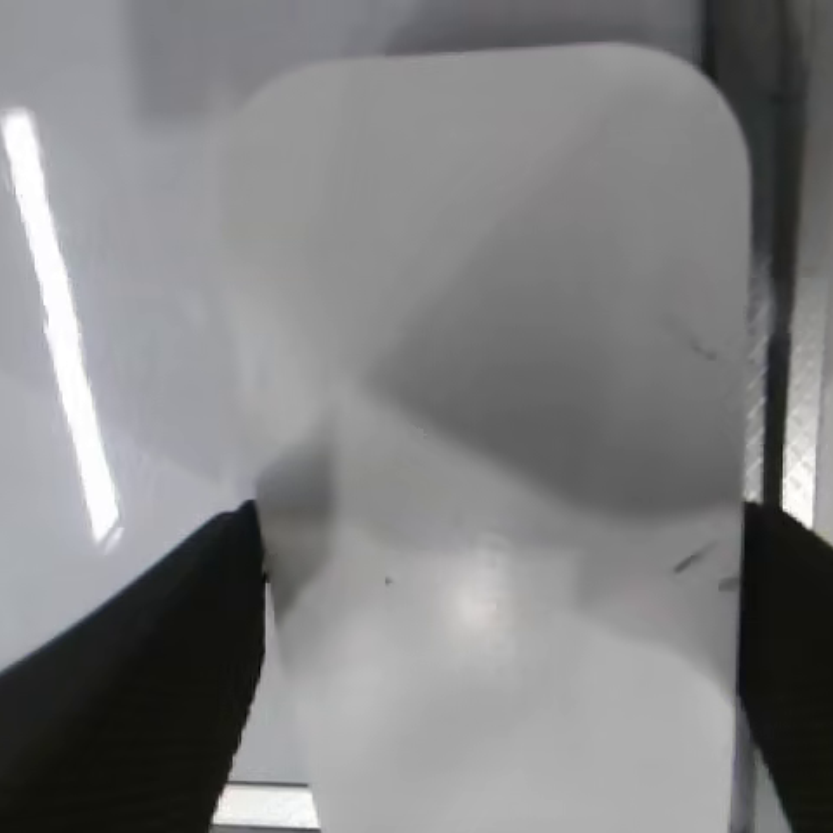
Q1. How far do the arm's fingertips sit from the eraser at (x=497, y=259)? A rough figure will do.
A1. Approximately 0.04 metres.

